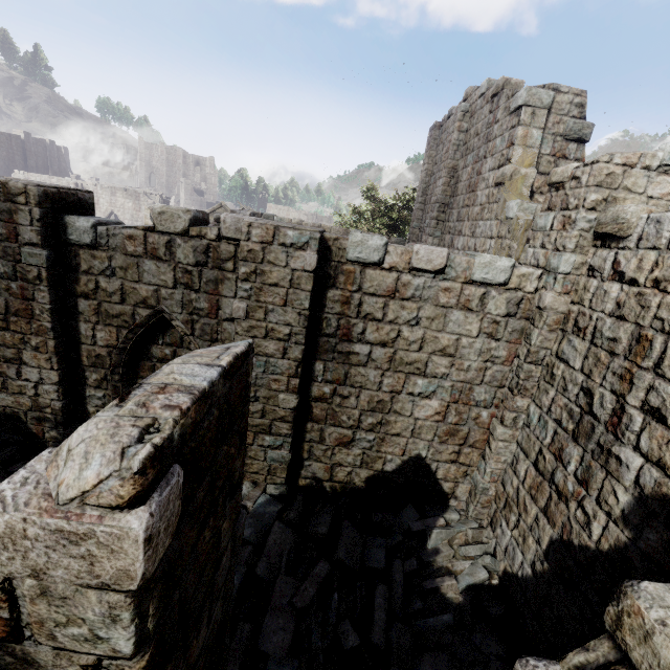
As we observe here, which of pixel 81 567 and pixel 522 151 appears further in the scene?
pixel 522 151

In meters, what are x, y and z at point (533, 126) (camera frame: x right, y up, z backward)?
(5.14, 5.41, -8.67)

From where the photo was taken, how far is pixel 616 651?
2.49 m

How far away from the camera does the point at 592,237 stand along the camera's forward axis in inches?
211

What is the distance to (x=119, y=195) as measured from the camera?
1615 inches

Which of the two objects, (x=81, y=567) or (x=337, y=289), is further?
(x=337, y=289)

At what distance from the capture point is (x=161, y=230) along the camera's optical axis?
5.88 m

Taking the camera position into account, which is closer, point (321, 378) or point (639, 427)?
point (639, 427)

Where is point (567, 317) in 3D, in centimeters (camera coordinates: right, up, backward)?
(395, 29, -568)

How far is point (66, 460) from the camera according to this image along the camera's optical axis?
1.04 metres

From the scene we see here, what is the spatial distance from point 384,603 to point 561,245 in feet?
21.5

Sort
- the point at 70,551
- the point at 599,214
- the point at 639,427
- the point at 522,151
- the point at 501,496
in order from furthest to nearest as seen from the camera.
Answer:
the point at 522,151
the point at 501,496
the point at 599,214
the point at 639,427
the point at 70,551

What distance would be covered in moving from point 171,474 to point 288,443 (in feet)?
19.3

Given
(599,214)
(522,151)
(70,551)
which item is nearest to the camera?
(70,551)

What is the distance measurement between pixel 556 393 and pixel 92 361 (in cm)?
870

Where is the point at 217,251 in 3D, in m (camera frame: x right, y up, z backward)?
(-2.10, 1.48, -5.97)

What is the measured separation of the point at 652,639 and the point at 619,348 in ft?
11.5

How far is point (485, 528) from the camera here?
23.5 ft

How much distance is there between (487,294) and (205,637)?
19.4ft

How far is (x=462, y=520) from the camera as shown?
722 centimetres

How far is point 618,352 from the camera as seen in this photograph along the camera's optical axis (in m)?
4.57

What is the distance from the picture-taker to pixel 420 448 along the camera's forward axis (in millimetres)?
7102

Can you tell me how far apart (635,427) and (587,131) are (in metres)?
8.53
